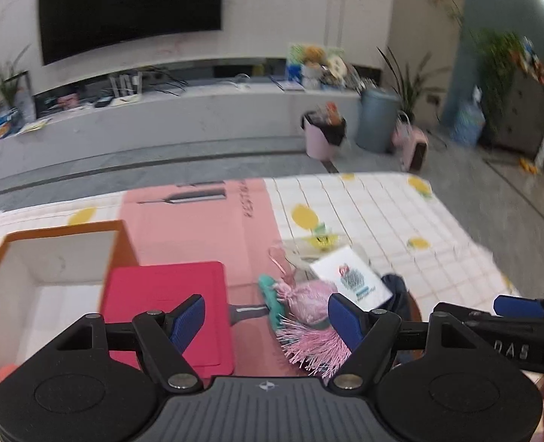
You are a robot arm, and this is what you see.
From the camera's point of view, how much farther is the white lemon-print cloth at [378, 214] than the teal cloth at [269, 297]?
15.4 cm
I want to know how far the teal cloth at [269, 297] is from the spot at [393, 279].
16.5 cm
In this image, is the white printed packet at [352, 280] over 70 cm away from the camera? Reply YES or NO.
NO
